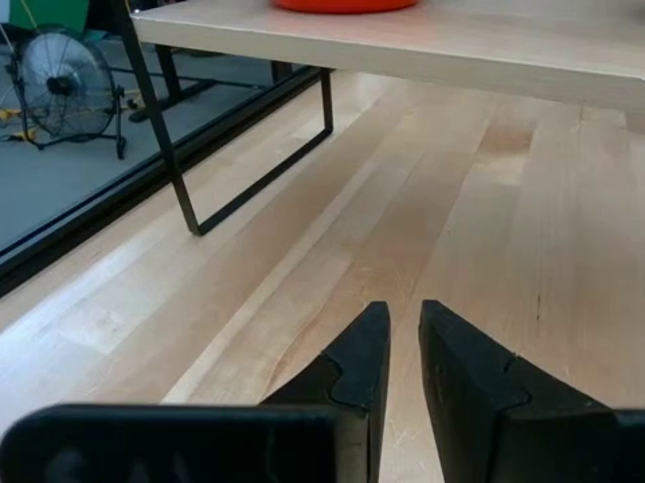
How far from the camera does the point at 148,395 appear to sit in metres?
0.226

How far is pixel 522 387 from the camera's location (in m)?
0.061

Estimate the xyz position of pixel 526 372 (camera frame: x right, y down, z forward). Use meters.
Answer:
(0.032, 0.021, 0.066)

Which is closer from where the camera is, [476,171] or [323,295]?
[323,295]

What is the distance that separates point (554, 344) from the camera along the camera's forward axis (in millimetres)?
229

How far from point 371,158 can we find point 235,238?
0.523ft

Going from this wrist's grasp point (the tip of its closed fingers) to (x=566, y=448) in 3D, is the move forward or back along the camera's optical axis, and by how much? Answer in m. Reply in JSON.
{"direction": "back", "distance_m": 0.066}

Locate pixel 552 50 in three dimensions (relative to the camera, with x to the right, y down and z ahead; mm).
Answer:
(93, -78, 167)

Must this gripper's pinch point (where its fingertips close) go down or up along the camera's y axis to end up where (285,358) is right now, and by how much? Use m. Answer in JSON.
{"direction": "down", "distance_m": 0.043}

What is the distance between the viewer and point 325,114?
0.460 meters

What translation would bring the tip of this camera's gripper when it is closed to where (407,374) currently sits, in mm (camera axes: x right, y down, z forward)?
(24, 49, 114)

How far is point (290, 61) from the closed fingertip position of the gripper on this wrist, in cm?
14.6

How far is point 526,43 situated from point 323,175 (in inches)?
9.29

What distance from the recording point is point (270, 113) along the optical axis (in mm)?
525

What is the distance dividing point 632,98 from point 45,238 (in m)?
0.356

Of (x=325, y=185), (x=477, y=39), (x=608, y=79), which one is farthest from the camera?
(x=325, y=185)

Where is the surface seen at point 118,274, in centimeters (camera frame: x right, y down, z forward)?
(-13.5, 2.2, 30.4)

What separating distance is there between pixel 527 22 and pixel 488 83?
0.256ft

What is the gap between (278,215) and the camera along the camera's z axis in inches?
13.72

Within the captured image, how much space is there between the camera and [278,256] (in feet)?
1.010

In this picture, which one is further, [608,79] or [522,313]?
[522,313]

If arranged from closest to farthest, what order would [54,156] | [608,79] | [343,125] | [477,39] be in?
[608,79]
[477,39]
[343,125]
[54,156]

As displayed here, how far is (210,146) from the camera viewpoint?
45.2 centimetres

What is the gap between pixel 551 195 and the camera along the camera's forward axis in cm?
34.6

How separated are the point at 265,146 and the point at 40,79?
2797mm

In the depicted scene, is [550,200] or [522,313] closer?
[522,313]

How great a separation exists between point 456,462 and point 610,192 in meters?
0.356
